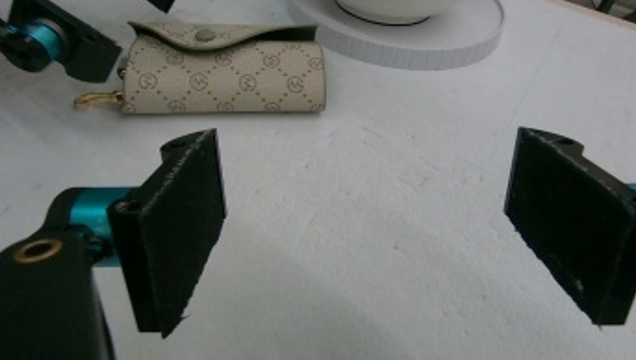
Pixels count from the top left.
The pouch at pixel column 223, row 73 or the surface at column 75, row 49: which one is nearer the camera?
The surface at column 75, row 49
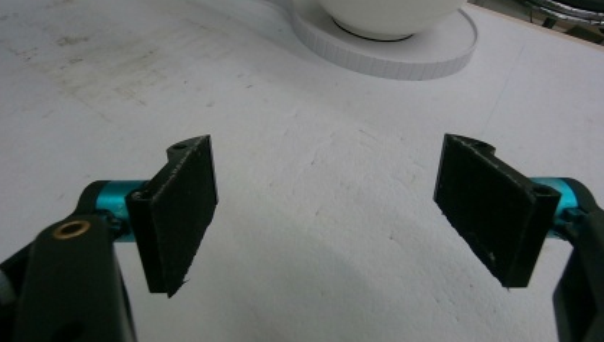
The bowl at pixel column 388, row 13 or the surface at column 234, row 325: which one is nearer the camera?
The surface at column 234, row 325
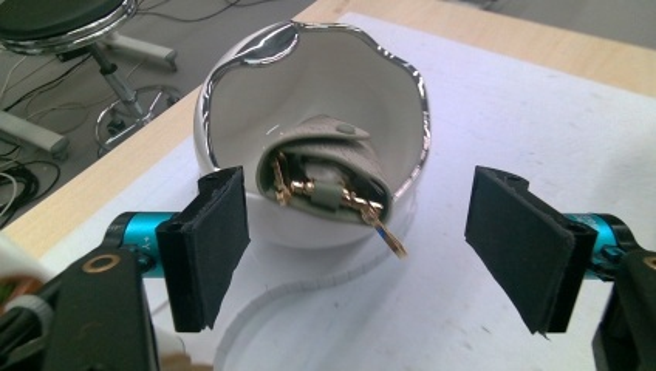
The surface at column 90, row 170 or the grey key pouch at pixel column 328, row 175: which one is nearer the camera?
The grey key pouch at pixel column 328, row 175
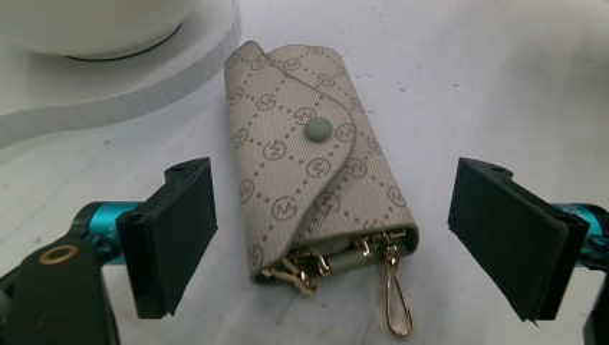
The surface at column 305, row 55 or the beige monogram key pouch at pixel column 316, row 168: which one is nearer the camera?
The beige monogram key pouch at pixel column 316, row 168
